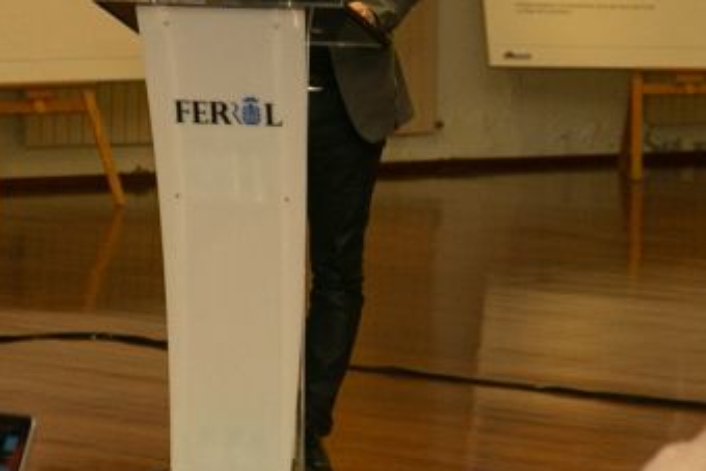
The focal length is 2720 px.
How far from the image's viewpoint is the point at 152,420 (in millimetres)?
7048

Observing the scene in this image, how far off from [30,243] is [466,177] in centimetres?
405

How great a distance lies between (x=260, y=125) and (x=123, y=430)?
4.89ft

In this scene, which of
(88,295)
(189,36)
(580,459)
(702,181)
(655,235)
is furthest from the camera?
(702,181)

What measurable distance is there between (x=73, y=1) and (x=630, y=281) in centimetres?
362

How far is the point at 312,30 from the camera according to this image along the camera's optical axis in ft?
19.1

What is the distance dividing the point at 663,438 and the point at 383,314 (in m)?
2.23

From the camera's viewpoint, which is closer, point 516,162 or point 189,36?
point 189,36

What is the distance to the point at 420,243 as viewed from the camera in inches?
438

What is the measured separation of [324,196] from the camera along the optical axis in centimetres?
611

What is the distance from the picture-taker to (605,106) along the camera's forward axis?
15261 mm

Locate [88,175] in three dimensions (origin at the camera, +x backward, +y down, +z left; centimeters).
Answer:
(-1347, -30, 132)

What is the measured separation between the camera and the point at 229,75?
5598mm

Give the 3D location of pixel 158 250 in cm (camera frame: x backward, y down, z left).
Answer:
(-1074, 6, 77)

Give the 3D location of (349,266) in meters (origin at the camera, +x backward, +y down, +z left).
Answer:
(-6.17, 0.07, 0.01)

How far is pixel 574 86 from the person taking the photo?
15147 mm

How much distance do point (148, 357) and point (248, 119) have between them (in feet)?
8.24

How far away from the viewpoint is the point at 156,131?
5659 mm

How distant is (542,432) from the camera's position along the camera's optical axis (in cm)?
697

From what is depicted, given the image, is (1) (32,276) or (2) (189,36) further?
(1) (32,276)

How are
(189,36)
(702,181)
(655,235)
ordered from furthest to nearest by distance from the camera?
(702,181), (655,235), (189,36)

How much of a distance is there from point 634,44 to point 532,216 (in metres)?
2.25

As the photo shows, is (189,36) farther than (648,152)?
No
